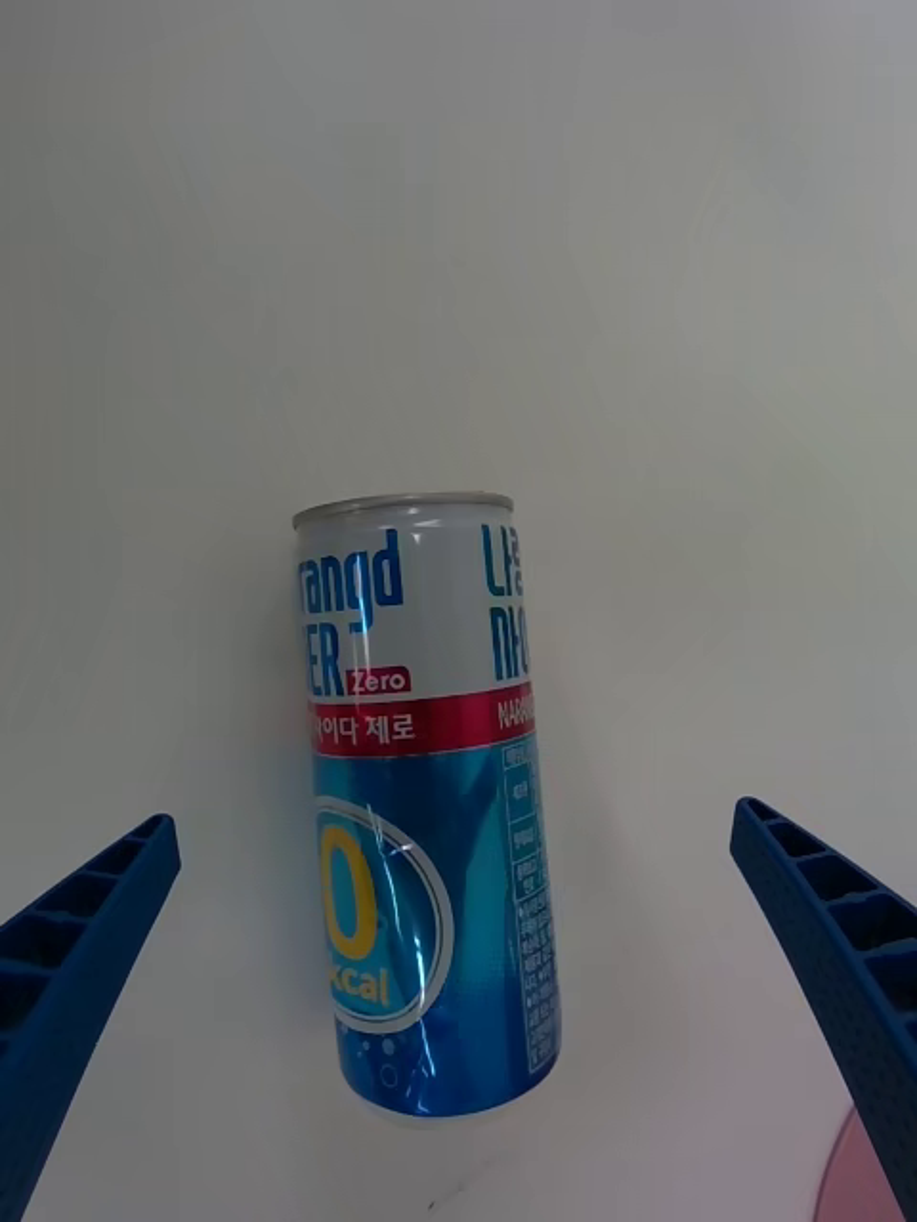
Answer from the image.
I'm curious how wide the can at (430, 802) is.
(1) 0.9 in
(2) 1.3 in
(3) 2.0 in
(3) 2.0 in
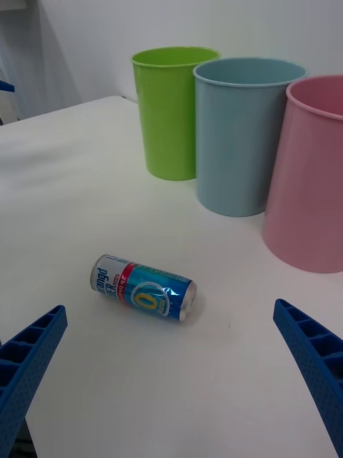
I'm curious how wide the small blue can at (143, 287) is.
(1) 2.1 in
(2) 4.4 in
(1) 2.1 in
